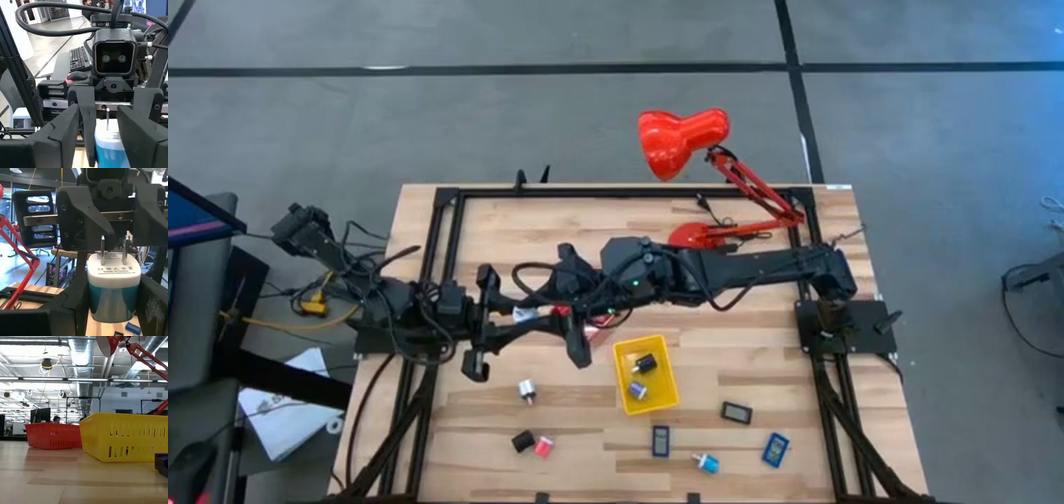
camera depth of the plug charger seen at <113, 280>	3.2 in
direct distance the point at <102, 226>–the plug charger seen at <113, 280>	1.5 in
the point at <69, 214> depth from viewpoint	5.8 in
